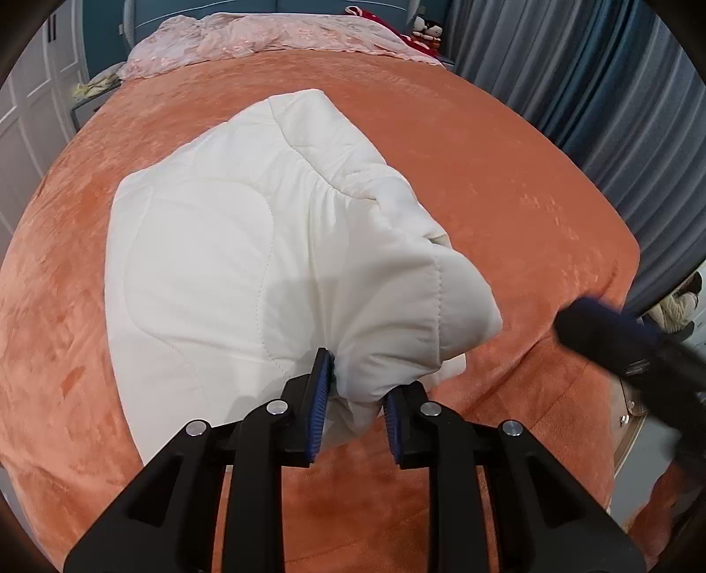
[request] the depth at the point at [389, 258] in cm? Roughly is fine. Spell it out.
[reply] Nine centimetres
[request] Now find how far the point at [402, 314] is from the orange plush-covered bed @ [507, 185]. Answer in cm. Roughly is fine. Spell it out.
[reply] Fifty centimetres
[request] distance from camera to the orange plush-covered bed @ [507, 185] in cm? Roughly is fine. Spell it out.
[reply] Forty-four centimetres
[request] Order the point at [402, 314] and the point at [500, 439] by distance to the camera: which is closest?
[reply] The point at [500, 439]
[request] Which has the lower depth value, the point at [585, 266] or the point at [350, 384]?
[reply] The point at [350, 384]
